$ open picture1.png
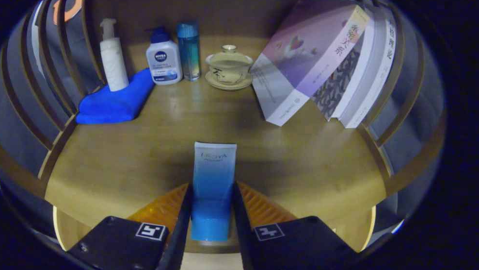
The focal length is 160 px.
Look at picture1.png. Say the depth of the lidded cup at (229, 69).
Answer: About 225 mm
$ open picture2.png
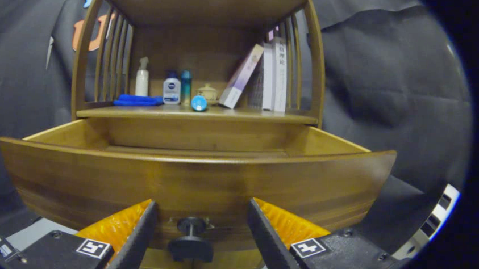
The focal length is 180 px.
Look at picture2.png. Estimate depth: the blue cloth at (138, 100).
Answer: About 476 mm
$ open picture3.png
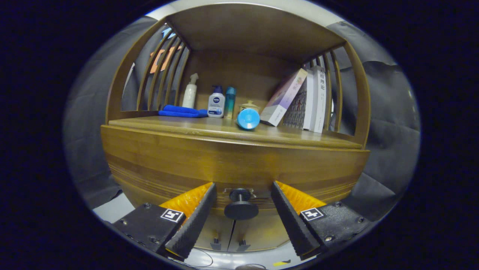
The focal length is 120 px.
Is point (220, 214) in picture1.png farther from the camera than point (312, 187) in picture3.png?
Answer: Nope
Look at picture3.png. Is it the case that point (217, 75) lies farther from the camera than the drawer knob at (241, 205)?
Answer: Yep
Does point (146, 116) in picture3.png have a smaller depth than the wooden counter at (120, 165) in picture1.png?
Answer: Nope
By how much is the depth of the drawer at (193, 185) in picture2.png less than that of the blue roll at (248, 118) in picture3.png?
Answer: 26 mm
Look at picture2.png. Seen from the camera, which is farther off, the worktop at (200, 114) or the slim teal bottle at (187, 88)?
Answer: The slim teal bottle
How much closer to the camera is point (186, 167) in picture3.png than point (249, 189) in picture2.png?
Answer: 24 mm
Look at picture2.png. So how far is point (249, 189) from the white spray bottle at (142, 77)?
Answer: About 592 mm
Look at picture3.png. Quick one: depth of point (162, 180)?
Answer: About 134 mm
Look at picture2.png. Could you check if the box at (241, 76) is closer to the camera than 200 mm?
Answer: Nope
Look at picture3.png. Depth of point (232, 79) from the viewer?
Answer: About 454 mm
